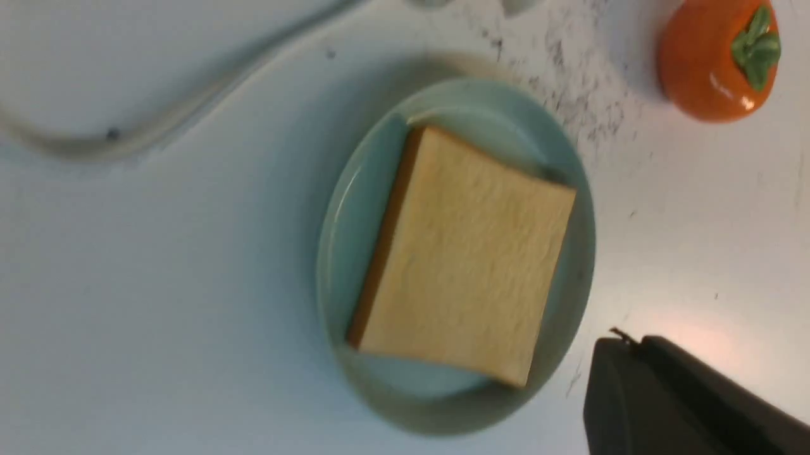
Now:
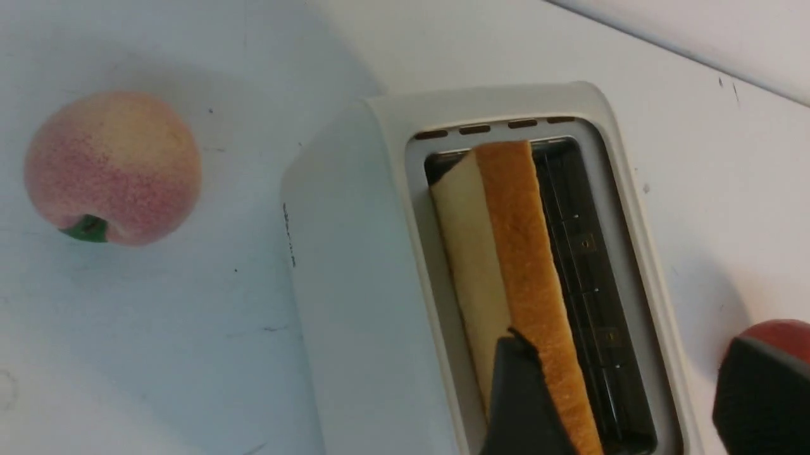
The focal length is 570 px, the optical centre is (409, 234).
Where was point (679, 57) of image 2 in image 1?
out of view
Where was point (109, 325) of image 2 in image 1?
out of view
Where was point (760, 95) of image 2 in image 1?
out of view
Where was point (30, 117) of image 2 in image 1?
out of view
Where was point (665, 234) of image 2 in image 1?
out of view
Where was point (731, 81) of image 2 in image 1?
out of view
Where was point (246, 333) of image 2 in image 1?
out of view
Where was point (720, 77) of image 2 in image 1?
out of view
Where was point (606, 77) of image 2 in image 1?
out of view
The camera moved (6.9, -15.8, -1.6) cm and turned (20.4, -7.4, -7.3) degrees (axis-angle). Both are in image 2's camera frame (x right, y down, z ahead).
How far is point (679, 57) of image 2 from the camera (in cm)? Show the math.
Match in image 1: out of view, so can't triangulate
Depth ≈ 54.7 cm
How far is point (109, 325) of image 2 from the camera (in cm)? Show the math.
Match in image 1: out of view, so can't triangulate
Depth ≈ 28.7 cm
